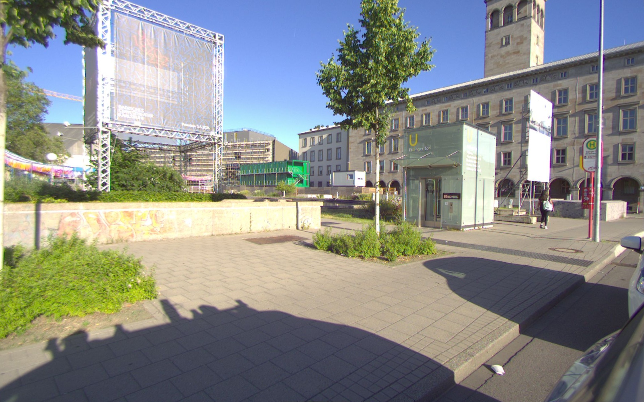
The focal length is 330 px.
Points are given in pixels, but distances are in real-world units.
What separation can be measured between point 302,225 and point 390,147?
6136 centimetres

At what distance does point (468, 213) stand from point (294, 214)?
7.29 meters

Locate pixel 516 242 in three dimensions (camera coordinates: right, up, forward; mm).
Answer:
(5974, -1301, 9988)

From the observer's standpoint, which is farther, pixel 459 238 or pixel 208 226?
pixel 459 238

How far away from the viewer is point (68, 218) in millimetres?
7258

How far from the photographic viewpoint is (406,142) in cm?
1518

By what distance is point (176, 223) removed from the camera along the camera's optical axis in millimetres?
8811

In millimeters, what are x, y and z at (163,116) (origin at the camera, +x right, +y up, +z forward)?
(-6837, 3432, 14751)

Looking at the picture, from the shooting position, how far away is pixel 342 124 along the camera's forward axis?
28.2 ft

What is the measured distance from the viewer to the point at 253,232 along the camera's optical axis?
393 inches

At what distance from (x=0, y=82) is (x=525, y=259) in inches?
367

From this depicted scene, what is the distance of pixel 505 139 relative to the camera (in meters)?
53.2

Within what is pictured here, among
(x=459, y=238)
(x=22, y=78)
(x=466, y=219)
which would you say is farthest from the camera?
(x=466, y=219)

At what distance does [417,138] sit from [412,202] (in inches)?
109

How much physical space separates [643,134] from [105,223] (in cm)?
5728

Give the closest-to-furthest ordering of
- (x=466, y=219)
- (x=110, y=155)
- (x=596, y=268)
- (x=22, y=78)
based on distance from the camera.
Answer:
1. (x=22, y=78)
2. (x=596, y=268)
3. (x=466, y=219)
4. (x=110, y=155)

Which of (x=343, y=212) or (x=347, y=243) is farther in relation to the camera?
(x=343, y=212)

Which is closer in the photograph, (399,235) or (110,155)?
(399,235)

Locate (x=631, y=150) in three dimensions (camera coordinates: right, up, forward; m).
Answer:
(40.02, 5.73, 42.46)

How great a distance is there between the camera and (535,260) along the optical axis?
729cm

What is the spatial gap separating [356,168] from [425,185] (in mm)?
62535

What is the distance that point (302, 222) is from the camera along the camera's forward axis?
1162 centimetres

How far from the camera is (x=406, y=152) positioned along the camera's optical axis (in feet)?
49.9
